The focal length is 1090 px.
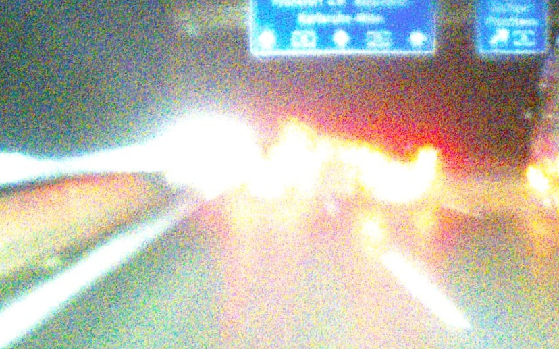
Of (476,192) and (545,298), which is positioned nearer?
(545,298)

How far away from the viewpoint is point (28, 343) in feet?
28.4

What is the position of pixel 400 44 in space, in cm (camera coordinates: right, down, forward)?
(598, -612, 5384)

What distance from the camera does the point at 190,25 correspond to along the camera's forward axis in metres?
53.9

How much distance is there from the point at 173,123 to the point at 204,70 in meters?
2.89

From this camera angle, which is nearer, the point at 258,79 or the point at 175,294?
the point at 175,294

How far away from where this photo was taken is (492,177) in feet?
179

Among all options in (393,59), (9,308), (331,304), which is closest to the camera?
(9,308)

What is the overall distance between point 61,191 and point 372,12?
3773 centimetres

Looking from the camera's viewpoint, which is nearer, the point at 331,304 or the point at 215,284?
the point at 331,304

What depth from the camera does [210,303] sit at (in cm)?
1078

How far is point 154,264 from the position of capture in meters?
14.1

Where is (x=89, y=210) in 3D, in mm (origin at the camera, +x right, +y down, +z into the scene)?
(-3542, 646, 20414)

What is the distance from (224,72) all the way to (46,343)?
149 feet

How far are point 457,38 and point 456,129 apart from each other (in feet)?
14.3

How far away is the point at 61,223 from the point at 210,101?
3701cm

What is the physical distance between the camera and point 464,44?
5386cm

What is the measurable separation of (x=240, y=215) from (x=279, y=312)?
759 inches

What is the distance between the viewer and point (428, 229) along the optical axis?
54.5 meters

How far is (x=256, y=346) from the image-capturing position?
8.48m

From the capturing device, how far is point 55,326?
9.63 metres

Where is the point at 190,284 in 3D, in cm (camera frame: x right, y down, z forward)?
(-97, 114, 1194)

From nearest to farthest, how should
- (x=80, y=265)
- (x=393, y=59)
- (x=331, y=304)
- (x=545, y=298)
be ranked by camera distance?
(x=331, y=304), (x=545, y=298), (x=80, y=265), (x=393, y=59)
